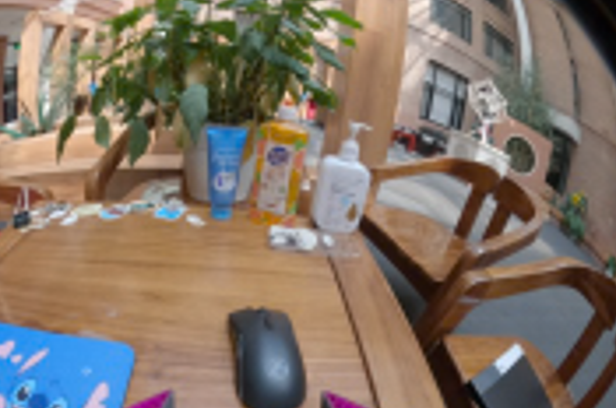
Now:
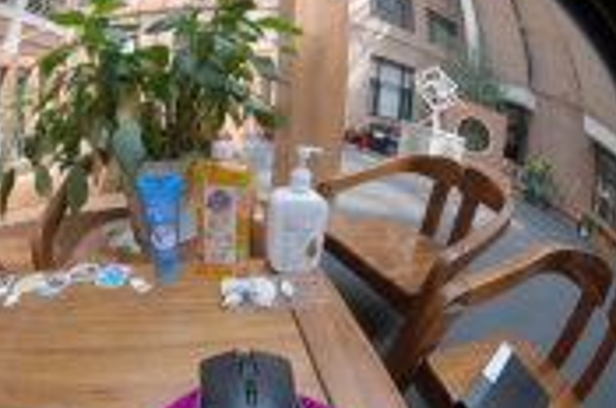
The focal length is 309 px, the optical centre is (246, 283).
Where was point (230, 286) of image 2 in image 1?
[277, 231]
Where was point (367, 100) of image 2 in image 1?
[420, 103]
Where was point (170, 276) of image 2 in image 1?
[224, 217]
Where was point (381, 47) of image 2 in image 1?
[439, 53]
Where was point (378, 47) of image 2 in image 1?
[435, 52]
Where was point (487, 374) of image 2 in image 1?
[497, 366]
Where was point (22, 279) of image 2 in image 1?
[81, 206]
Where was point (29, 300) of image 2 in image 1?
[87, 223]
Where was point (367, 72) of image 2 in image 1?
[423, 75]
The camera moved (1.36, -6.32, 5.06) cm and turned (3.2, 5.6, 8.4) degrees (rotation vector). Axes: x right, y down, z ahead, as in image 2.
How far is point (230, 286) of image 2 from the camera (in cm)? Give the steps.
Same point in image 1: (277, 231)
Lens distortion: small
Corrected for the turn = (277, 231) rotated by (-3.2, -5.6, -8.4) degrees = (240, 247)
Shift in y = 247 - 286 = -39 px
Pixels from centre = 247 - 283 = -36 px
Depth = (focal length * move down - pixels from centre * move ahead) / shift = (309 * (-6.32) - (-36) * 5.06) / (-39) = (-1952.88 - (-182.16)) / (-39) = -1770.72 / (-39) = 45.4 cm
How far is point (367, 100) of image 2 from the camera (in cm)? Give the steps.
Same point in image 1: (420, 103)
Lens distortion: too large to triangulate
Depth by eye ≈ 659.0 cm
